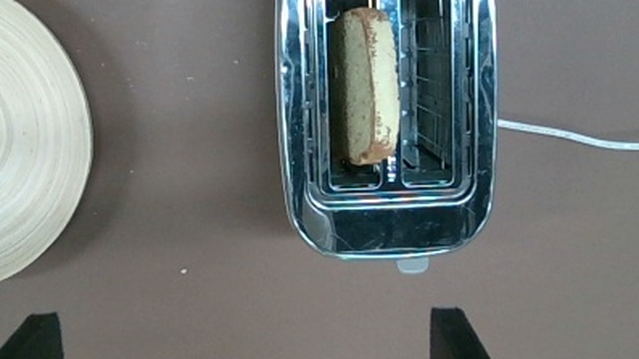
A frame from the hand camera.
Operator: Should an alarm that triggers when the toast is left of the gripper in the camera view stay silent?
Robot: Yes
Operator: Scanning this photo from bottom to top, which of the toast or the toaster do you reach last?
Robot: The toast
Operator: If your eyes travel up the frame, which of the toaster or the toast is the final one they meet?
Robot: The toast
